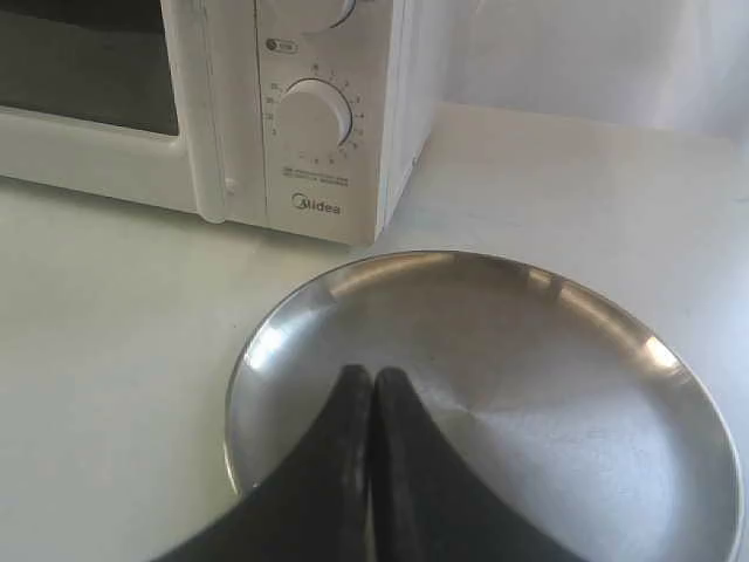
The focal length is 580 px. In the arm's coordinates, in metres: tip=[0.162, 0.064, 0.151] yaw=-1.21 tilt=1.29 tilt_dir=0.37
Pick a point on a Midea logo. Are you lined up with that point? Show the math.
Midea logo: pixel (317, 205)
Going straight down, the gripper lands: below the image
Gap right in the image ≈ -0.037 m
Gap up in the image ≈ 0.283 m
Image right, in the arm's axes = (cos(yaw), sin(yaw)) = (cos(-1.21), sin(-1.21)) = (0.353, -0.936)
Image up, in the arm's axes = (-sin(yaw), cos(yaw)) = (0.936, 0.353)
Move = gap right × image right + gap up × image up = -0.037 × (0.353, -0.936) + 0.283 × (0.936, 0.353) = (0.252, 0.135) m
New position = tip + move = (0.162, 0.064) + (0.252, 0.135) = (0.414, 0.199) m
Length of the move = √(0.252² + 0.135²) = 0.286 m
Lined up (within 0.02 m)? 0.286 ≥ 0.02, so no
